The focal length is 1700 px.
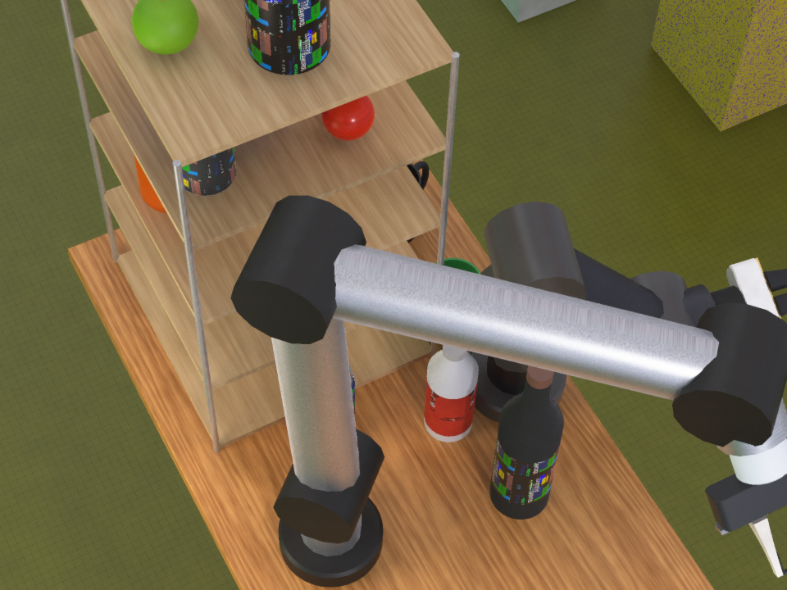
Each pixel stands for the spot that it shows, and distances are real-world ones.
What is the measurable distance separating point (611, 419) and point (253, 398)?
117.6 centimetres

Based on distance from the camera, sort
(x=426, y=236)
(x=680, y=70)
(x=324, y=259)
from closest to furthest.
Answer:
1. (x=324, y=259)
2. (x=426, y=236)
3. (x=680, y=70)

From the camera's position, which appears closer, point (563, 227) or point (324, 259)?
point (324, 259)

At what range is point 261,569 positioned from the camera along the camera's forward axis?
2098mm

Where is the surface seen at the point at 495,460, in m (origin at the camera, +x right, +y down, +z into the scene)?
(0.125, 0.203, 2.078)

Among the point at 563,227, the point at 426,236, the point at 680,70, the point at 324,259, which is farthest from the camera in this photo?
the point at 680,70

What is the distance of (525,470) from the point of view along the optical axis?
80.08 inches

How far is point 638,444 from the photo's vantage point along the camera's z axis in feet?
10.504

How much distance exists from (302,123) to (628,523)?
2.183ft

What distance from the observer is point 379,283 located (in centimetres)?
161.1

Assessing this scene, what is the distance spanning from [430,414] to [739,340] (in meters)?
0.607

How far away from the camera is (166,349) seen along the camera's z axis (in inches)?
89.07

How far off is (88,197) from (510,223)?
5.525 ft

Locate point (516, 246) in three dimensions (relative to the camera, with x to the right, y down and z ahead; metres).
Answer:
(0.143, -0.057, 1.986)

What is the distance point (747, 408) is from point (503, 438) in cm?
44.8

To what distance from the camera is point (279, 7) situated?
5.484 ft

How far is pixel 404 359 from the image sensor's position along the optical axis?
226.1 cm

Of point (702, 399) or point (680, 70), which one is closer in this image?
point (702, 399)

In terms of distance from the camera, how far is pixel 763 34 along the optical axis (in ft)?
11.158

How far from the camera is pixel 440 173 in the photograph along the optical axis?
3.553 metres

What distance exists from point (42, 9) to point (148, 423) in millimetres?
1103

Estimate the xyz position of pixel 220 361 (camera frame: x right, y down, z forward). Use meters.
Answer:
(-0.212, 0.082, 2.082)
